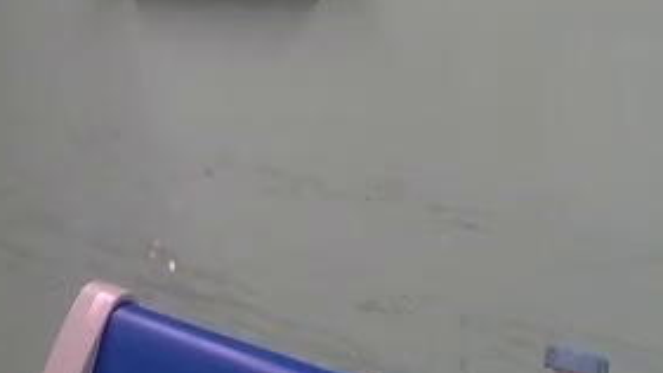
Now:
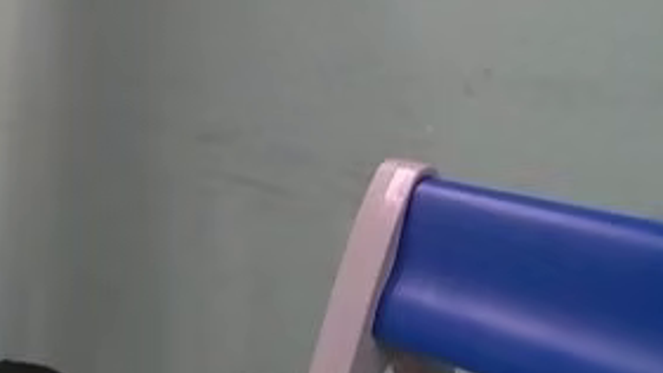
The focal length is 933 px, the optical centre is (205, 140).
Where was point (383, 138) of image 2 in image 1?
[129, 212]
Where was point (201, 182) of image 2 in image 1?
out of view
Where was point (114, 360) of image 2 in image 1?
out of view
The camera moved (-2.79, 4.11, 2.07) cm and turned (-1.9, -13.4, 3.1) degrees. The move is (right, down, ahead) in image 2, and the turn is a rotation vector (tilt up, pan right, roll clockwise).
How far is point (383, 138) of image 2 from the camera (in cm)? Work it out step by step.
Same point in image 1: (129, 212)
Lens distortion: small
With the camera's turn undone = (129, 212) rotated by (1.9, 13.4, -3.1) degrees = (352, 179)
Shift in y = 179 - 138 = 41 px
Pixels from centre = 179 - 140 = 39 px
Depth = (focal length * move down - pixels from centre * move ahead) / shift = (933 * 4.11 - 39 * 2.07) / 41 = (3834.63 - 80.73) / 41 = 3753.9 / 41 = 91.6 cm
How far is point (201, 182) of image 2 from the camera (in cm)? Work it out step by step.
Same point in image 1: out of view, so can't triangulate
Estimated depth ≈ 115.3 cm
